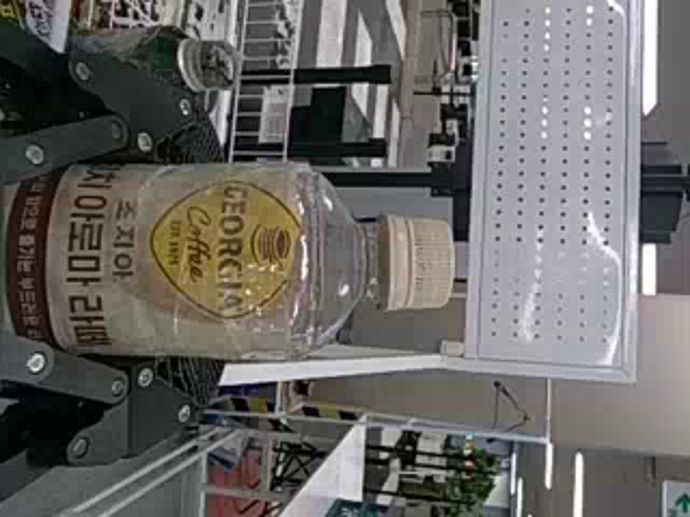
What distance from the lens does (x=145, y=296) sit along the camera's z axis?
0.114m

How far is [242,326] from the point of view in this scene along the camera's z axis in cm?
11.5

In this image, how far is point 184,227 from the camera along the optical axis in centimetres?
11.3

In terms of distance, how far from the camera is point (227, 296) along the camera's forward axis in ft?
0.366

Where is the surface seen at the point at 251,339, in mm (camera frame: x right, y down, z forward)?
(-22, 20, 117)

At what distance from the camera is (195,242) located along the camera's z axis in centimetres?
11.2

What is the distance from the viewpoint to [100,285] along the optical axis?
115mm

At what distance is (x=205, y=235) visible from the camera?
0.112 meters

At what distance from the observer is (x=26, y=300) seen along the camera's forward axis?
0.385 feet

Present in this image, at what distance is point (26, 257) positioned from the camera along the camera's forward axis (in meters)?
0.116
